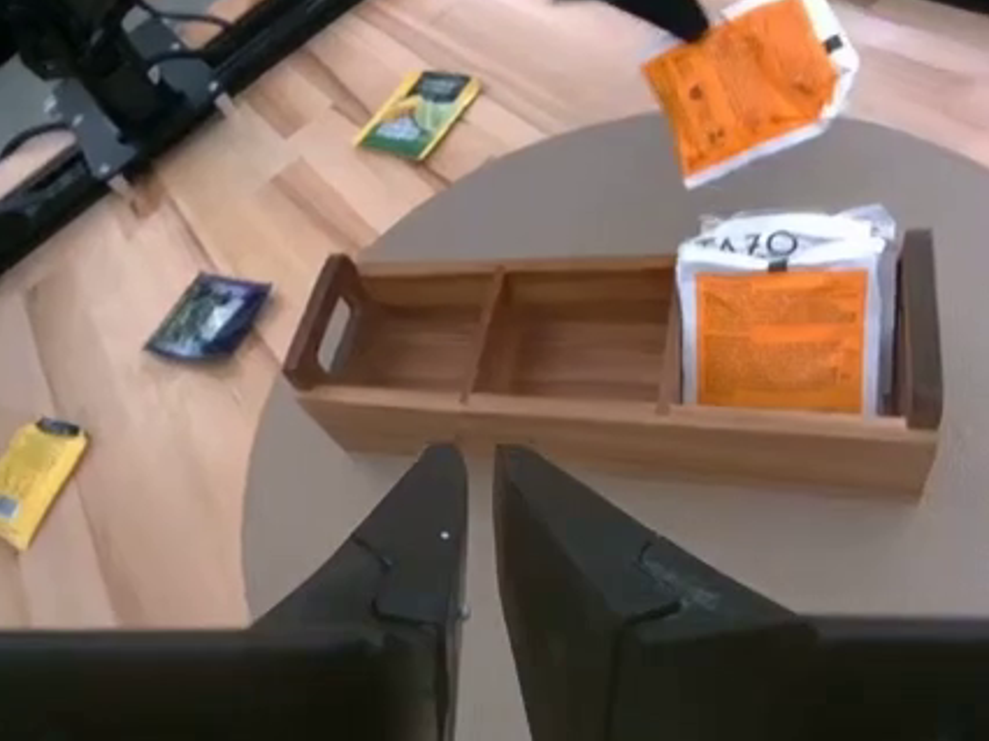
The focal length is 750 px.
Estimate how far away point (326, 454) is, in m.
0.38
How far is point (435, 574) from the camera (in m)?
0.07
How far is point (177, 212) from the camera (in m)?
0.56
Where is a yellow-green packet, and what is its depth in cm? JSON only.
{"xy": [414, 119], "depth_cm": 49.9}
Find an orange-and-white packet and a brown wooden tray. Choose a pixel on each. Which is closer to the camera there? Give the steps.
Orange-and-white packet: at (751, 84), depth ≈ 31.0 cm
Brown wooden tray: at (518, 351), depth ≈ 34.9 cm
Depths: 31.0 < 34.9
Answer: orange-and-white packet
